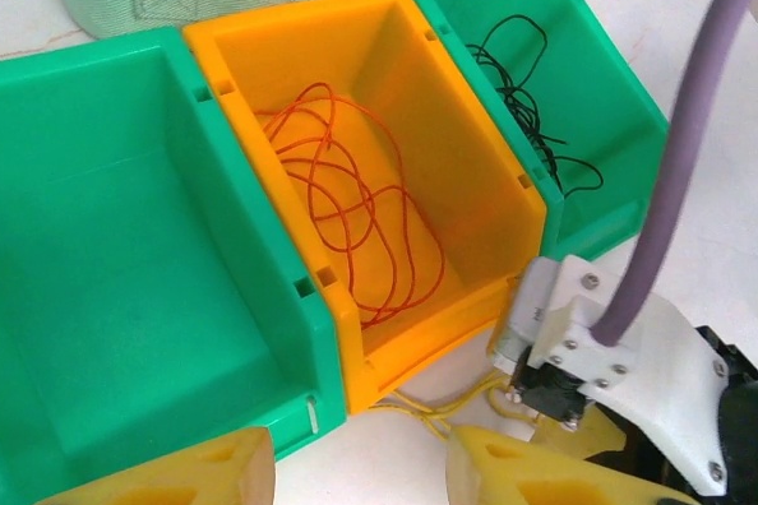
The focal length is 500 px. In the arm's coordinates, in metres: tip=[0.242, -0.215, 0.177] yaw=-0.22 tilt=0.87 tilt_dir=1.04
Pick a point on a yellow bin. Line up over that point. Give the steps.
Yellow bin: at (364, 42)
Going straight down, the gripper lands at: (242, 457)
Offset right in the image ~ 0.042 m
Offset up in the image ~ 0.210 m
Image right, in the arm's axes = (cos(yaw), sin(yaw)) = (cos(-0.22), sin(-0.22)) = (0.976, -0.218)
Image up, in the arm's axes = (-sin(yaw), cos(yaw)) = (0.218, 0.976)
Move = offset right * image right + offset up * image up = 0.042 * (0.976, -0.218) + 0.210 * (0.218, 0.976) = (0.087, 0.196) m
New position = tip + move = (0.242, -0.215) + (0.087, 0.196) = (0.329, -0.019) m
Length of the move = sqrt(0.087**2 + 0.196**2) = 0.214 m
Lined up to begin with (within 0.02 m)? 0.214 >= 0.02, so no
